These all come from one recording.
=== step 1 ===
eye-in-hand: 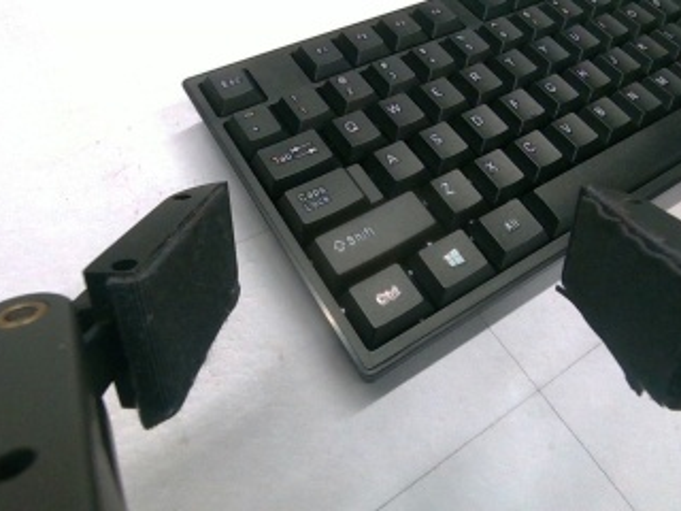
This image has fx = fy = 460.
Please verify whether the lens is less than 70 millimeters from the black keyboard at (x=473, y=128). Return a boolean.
False
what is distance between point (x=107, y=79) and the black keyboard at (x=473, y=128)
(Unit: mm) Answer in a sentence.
The distance separating point (x=107, y=79) and the black keyboard at (x=473, y=128) is roughly 151 millimeters.
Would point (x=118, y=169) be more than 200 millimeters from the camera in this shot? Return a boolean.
False
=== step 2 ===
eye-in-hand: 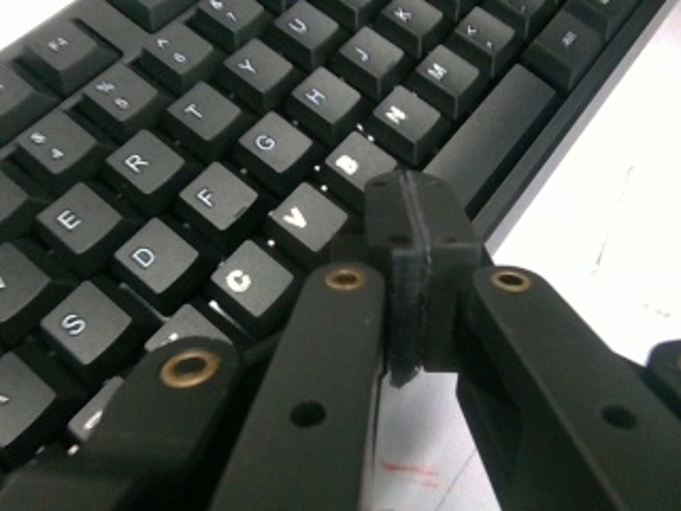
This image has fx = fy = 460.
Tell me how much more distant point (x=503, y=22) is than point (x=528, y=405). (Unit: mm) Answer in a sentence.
In this image, point (x=503, y=22) is behind point (x=528, y=405) by roughly 72 millimeters.
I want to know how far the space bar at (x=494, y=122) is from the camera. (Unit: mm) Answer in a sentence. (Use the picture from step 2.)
The space bar at (x=494, y=122) lies at roughly 119 millimeters from the camera.
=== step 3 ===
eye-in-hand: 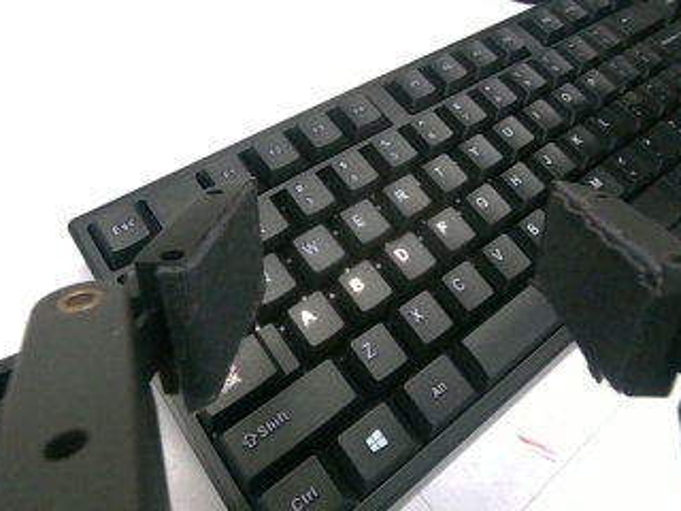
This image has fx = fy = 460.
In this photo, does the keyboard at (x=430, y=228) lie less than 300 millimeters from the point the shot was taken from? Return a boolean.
True
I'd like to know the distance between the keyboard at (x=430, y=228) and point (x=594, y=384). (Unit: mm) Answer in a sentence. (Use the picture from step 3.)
The distance from the keyboard at (x=430, y=228) to point (x=594, y=384) is 80 millimeters.
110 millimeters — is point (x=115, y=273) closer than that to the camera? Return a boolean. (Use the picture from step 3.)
False
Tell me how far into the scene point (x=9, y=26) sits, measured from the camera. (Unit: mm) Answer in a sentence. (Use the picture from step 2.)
Relative to the camera, point (x=9, y=26) sits at a depth of 151 millimeters.
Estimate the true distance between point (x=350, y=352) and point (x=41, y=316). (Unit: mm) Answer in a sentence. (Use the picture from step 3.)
A string stretched from point (x=350, y=352) to point (x=41, y=316) would measure 83 millimeters.
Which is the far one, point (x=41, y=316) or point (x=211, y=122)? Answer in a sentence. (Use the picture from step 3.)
Comparing how far point (x=41, y=316) and point (x=211, y=122) are from the camera, the farther is point (x=211, y=122).
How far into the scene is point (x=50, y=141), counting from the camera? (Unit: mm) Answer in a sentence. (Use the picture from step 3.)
The distance between the lens and point (x=50, y=141) is 188 millimeters.
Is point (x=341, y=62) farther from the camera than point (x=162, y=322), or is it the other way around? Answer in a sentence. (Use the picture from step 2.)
When point (x=341, y=62) and point (x=162, y=322) are compared by camera distance, the farther is point (x=341, y=62).
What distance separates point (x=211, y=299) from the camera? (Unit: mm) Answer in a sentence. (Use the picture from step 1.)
Along the camera's viewing axis, point (x=211, y=299) is 96 millimeters out.
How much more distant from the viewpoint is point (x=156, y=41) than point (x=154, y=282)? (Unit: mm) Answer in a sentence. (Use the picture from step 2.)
Along the optical axis, point (x=156, y=41) is offset behind point (x=154, y=282) by 22 millimeters.
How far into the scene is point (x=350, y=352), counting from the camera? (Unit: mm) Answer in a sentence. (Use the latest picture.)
Point (x=350, y=352) has a depth from the camera of 138 millimeters.
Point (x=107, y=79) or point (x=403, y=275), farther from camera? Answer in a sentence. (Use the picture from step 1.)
Given point (x=107, y=79) and point (x=403, y=275), the farther one from the lens is point (x=107, y=79).
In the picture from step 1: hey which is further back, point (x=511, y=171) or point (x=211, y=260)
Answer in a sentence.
Comparing how far point (x=511, y=171) and point (x=211, y=260) are from the camera, the farther is point (x=511, y=171).
